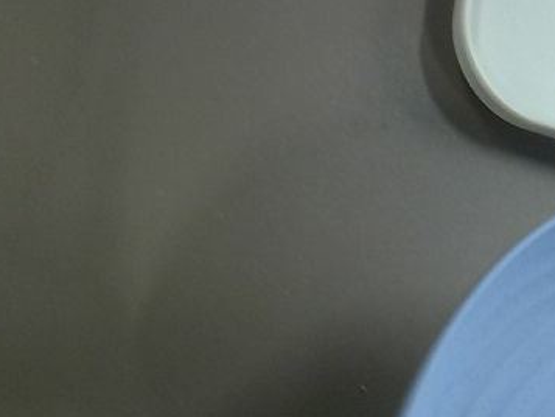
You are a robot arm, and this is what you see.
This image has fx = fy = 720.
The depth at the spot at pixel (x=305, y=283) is 9.0 inches.
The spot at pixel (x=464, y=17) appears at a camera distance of 10.3 inches.
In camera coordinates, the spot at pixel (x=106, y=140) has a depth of 8.5 inches.
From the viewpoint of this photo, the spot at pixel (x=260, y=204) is 9.0 inches away.
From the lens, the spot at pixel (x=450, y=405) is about 6.7 inches away.
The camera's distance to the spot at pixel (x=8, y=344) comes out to 7.8 inches.
